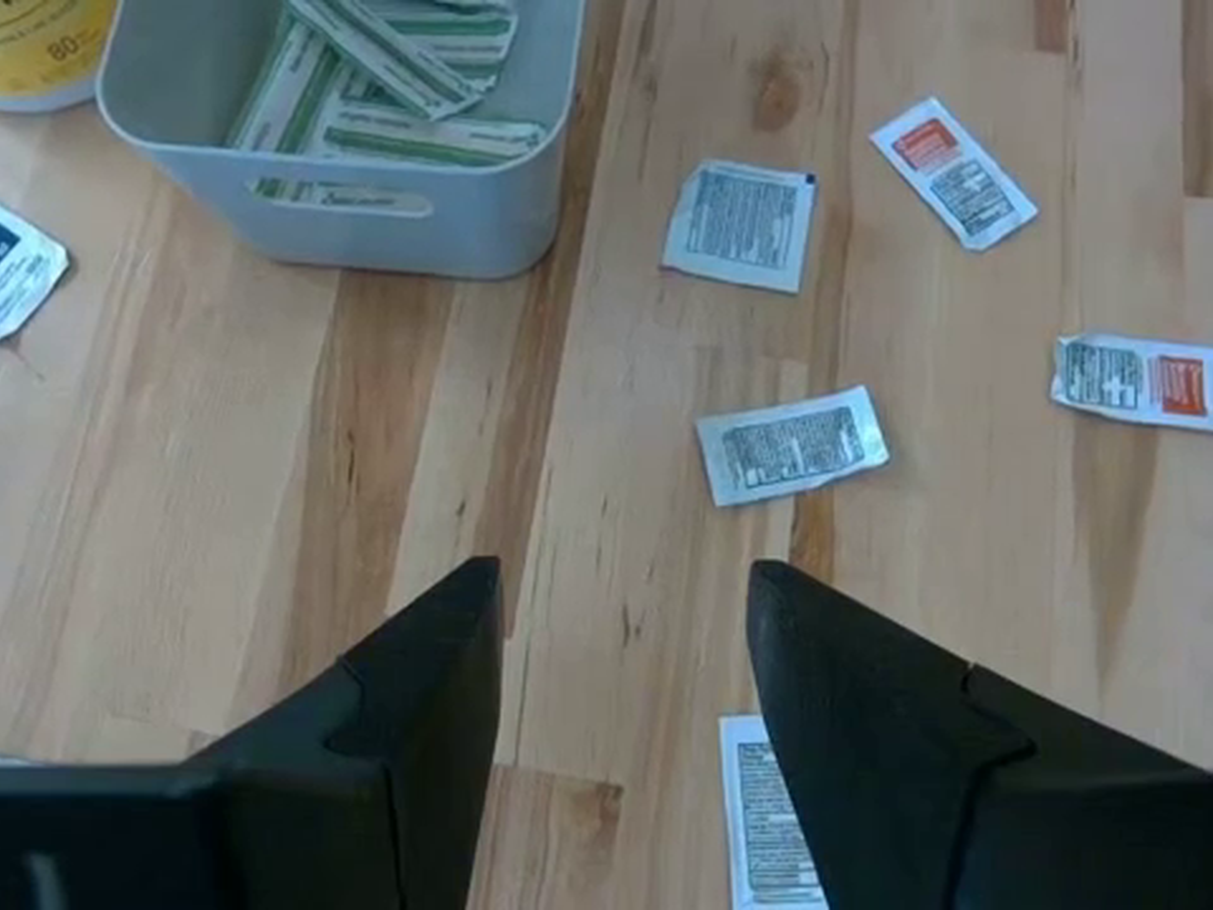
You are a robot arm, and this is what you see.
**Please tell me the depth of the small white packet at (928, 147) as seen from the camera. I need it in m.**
0.312 m.

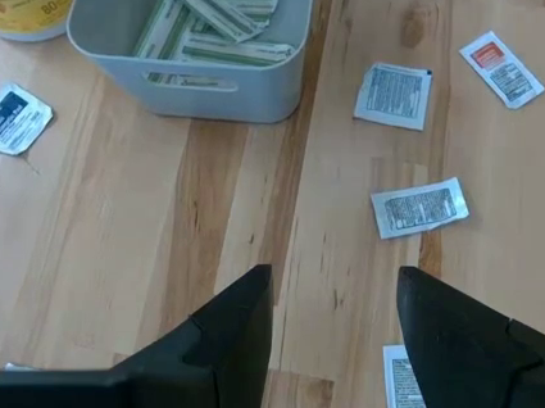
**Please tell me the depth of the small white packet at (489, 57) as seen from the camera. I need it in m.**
0.312 m.

